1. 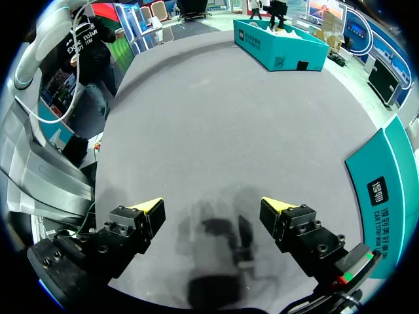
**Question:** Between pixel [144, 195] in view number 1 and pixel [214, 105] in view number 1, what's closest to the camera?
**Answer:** pixel [144, 195] in view number 1

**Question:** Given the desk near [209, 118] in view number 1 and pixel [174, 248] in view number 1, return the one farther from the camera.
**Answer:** desk near [209, 118] in view number 1

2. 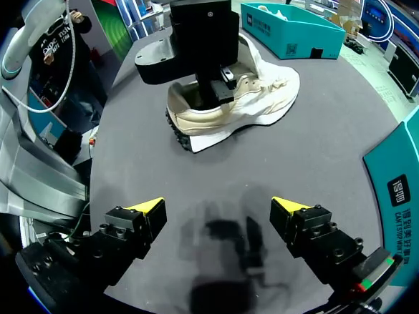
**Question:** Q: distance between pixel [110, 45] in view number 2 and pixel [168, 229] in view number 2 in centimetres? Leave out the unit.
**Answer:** 473.3

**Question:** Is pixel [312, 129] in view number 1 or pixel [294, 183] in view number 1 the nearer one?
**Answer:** pixel [294, 183] in view number 1

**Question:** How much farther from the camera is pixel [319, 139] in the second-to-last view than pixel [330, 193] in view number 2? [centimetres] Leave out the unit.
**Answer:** 5.8

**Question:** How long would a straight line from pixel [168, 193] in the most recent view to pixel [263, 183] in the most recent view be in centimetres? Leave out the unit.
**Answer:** 16.2

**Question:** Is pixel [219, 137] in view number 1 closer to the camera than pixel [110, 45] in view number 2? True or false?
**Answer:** true

